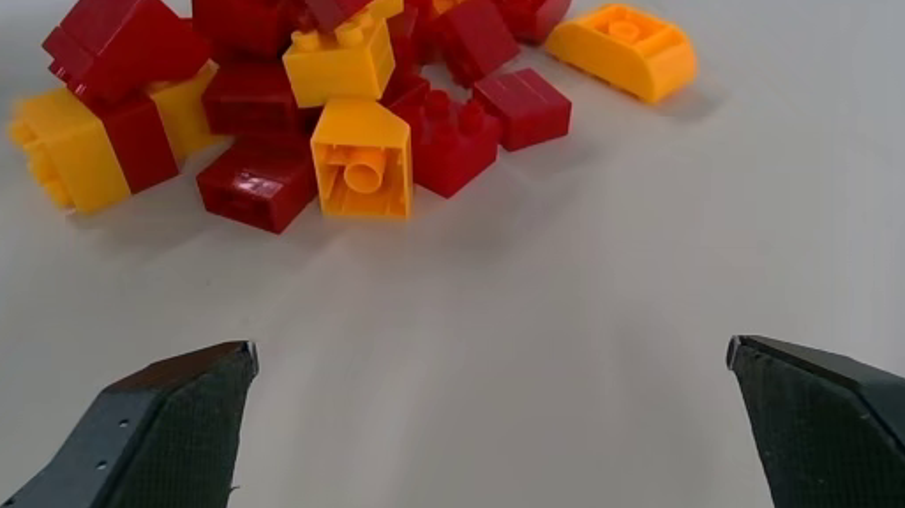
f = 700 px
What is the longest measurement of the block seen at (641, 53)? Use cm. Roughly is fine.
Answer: Estimated 5 centimeters.
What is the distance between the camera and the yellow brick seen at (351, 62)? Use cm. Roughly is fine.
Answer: About 22 centimeters.
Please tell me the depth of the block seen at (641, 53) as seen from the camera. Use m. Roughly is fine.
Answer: That's 0.27 meters.
